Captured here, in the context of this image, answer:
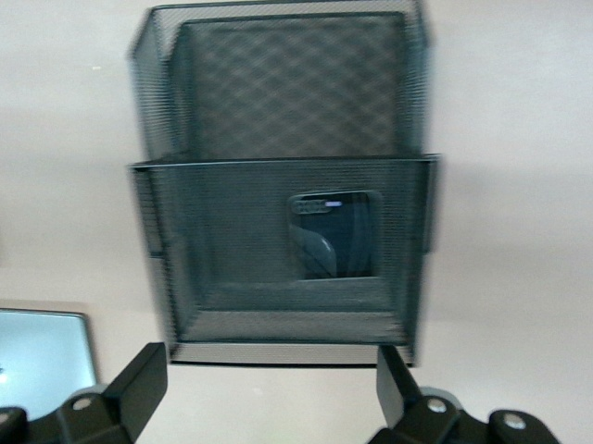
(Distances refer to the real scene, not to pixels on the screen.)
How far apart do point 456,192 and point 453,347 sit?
22.7 cm

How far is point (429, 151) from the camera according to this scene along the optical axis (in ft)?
1.39

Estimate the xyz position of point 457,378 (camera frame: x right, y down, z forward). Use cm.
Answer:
(23.3, 22.9, 52.3)

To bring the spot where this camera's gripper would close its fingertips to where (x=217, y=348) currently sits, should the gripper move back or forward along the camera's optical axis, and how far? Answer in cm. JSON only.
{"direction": "forward", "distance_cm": 20.3}

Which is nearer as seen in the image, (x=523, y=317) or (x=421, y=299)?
(x=421, y=299)

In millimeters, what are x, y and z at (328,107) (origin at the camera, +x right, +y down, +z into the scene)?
(34, -134, 413)

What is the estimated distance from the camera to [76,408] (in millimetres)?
103

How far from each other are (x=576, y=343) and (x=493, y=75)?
15.24 inches

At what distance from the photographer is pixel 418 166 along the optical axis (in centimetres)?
31.0

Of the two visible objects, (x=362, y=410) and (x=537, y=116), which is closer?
(x=537, y=116)

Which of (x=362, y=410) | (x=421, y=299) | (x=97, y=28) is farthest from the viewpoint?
(x=362, y=410)

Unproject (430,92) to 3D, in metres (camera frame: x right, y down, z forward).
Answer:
(0.149, -0.148, 0.403)

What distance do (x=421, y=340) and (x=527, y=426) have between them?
1.451 feet

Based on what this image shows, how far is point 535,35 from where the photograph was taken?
1.247 feet

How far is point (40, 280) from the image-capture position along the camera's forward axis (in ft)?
1.67

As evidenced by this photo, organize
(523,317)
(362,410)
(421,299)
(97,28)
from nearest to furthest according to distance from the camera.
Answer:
(421,299), (97,28), (523,317), (362,410)

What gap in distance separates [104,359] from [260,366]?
34.0cm

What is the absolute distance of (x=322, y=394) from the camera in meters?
0.55

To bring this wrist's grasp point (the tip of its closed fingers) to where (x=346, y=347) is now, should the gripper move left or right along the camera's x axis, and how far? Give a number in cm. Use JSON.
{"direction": "right", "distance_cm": 5.8}

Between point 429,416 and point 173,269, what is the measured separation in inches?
12.19

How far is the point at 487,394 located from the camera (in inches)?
20.83

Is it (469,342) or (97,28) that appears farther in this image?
(469,342)

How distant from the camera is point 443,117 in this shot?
0.41 meters

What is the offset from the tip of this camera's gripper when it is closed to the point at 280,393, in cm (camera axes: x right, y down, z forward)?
(-1.8, 20.4, 38.7)

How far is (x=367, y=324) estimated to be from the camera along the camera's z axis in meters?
0.40

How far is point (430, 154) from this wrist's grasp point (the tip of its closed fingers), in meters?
0.21
